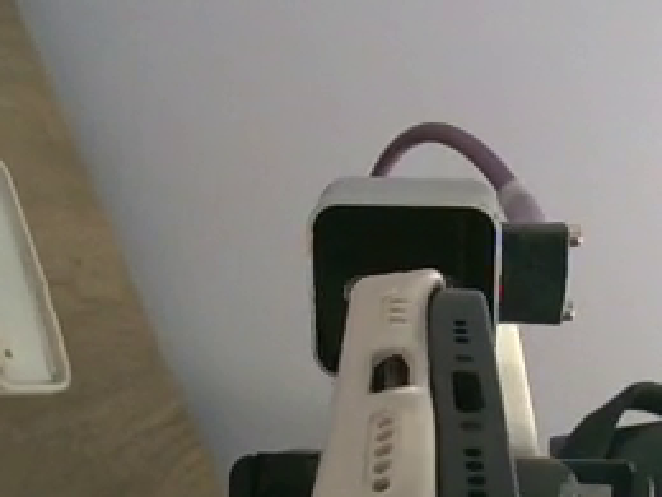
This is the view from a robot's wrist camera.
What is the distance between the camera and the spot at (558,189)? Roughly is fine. Estimated at 0.73 m.
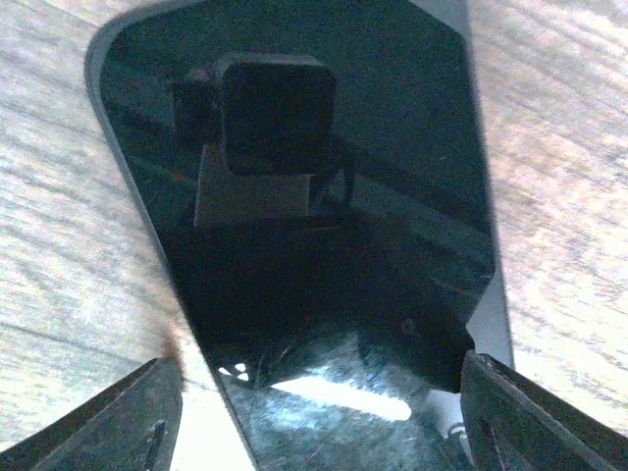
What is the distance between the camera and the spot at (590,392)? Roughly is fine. Estimated at 0.11 m.
